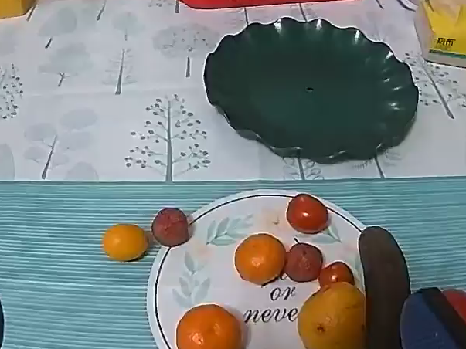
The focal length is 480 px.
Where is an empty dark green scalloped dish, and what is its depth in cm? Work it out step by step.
Location: (312, 89)
Opposite edges: (203, 70), (417, 110)
Apparent span = sqrt((417 - 203)^2 + (110 - 70)^2) = 218 px
Actual span: about 24.4 cm
Depth = focal length * actual span / apparent span = 480 * 24.4 / 218 = 53.7 cm
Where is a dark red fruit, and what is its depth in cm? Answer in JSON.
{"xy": [171, 225], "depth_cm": 39.3}
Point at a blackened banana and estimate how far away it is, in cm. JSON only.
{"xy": [383, 305], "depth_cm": 29.8}
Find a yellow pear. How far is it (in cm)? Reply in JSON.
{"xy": [333, 320], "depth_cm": 30.2}
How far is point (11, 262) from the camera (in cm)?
39.8
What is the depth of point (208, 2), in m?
0.665
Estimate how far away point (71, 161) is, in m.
0.481
